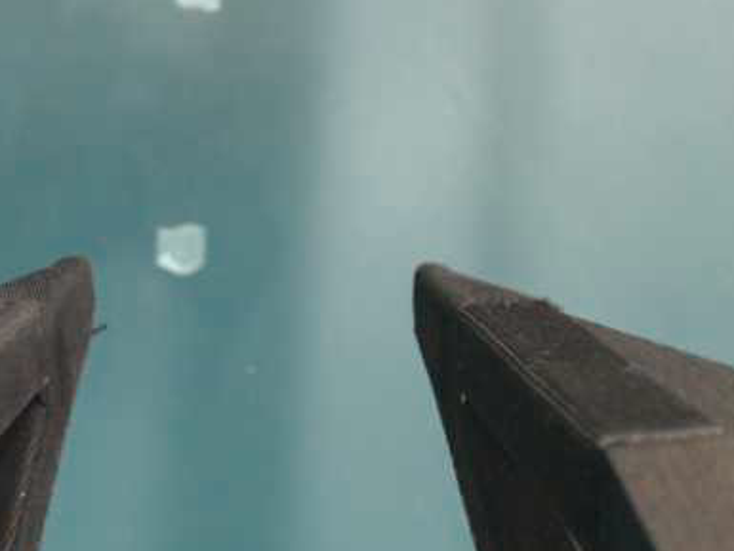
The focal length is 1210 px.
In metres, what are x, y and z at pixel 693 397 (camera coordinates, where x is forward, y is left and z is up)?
(0.099, -0.026, -0.010)

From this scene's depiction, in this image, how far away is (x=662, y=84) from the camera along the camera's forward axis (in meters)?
0.332

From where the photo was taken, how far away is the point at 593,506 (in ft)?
0.301

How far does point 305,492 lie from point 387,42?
122 mm

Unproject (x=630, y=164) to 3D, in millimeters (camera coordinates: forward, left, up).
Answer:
(319, -68, 29)

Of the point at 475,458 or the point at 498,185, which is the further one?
the point at 498,185

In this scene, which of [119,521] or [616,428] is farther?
[119,521]

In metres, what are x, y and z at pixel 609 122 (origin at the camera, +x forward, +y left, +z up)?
(0.323, -0.064, 0.040)

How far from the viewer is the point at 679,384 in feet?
0.337

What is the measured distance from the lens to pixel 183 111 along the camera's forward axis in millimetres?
299

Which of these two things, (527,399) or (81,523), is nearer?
(527,399)

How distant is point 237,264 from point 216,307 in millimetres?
12

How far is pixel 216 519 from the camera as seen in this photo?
0.265m

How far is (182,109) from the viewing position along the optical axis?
0.300 meters

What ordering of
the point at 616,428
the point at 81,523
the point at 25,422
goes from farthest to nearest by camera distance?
the point at 81,523, the point at 25,422, the point at 616,428

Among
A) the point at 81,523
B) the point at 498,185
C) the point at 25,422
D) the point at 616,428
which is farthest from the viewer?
the point at 498,185

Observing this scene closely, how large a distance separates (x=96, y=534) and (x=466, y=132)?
0.136 metres

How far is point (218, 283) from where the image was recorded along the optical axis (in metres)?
0.285

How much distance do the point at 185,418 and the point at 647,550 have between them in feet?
0.657

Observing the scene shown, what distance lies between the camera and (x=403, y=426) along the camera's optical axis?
28.2cm

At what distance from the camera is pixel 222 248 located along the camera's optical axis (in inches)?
11.33

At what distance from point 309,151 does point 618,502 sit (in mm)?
223
